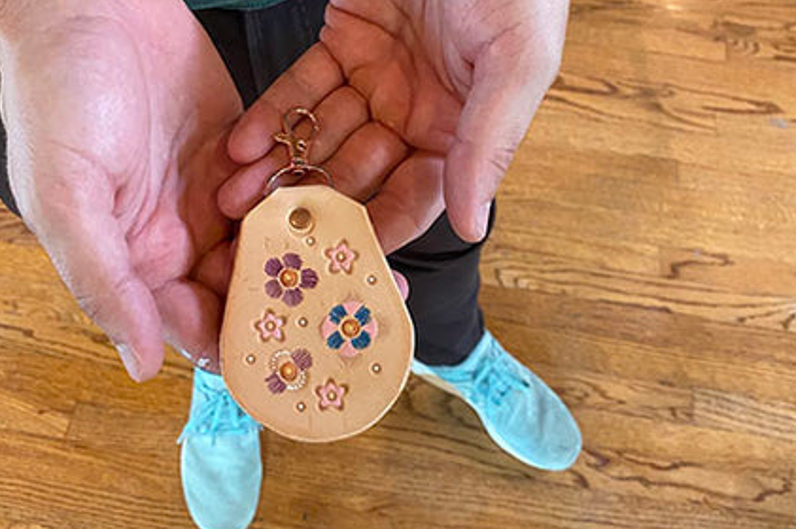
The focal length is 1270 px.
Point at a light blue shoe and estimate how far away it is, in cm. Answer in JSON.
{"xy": [511, 405], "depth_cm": 141.0}
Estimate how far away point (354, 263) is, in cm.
97.3
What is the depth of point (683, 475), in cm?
141.1
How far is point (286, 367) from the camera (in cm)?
96.0
